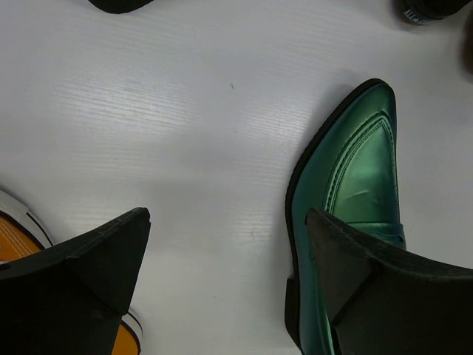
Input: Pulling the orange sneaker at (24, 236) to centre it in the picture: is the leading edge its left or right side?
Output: Right.
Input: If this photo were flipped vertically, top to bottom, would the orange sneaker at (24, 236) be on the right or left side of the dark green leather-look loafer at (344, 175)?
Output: Left.
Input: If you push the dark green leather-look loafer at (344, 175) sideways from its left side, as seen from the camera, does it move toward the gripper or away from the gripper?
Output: Away from the gripper.
